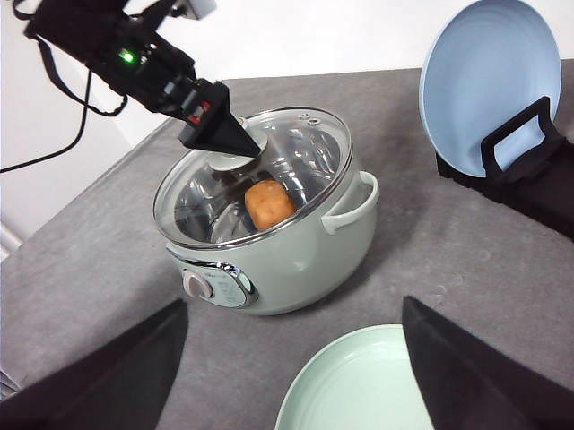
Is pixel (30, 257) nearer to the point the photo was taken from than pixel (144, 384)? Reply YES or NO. NO
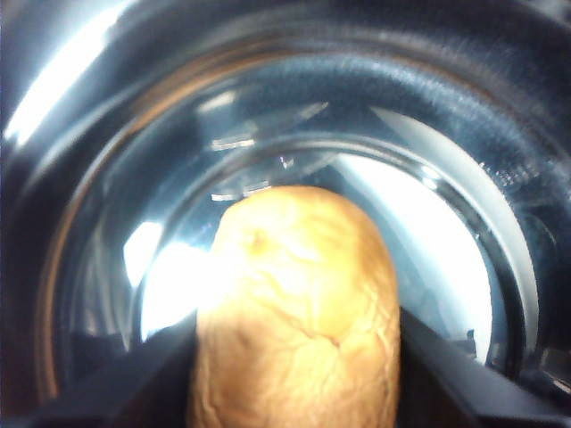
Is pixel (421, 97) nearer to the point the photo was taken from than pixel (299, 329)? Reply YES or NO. NO
